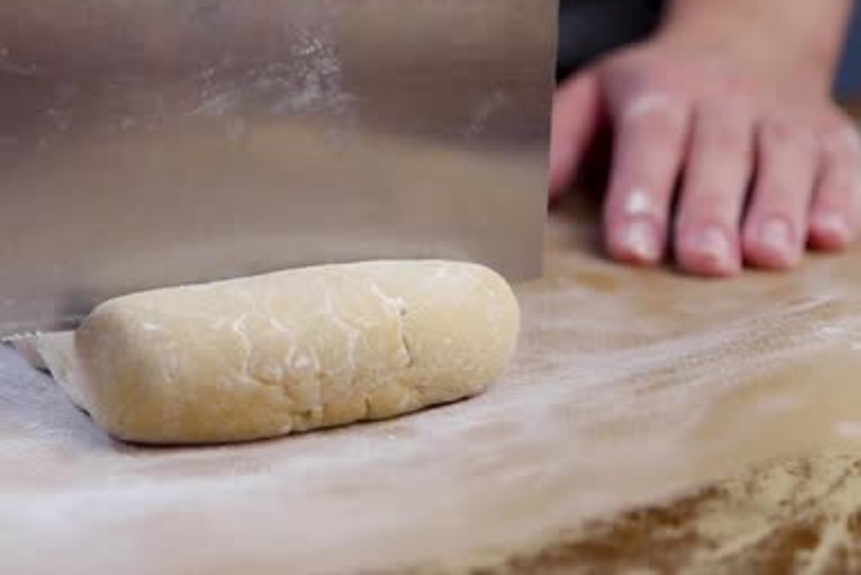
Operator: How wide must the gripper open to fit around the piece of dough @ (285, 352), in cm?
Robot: 3.6 centimetres
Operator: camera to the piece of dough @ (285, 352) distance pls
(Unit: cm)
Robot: 54.5 centimetres
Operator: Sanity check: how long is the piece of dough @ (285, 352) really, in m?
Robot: 0.108 metres
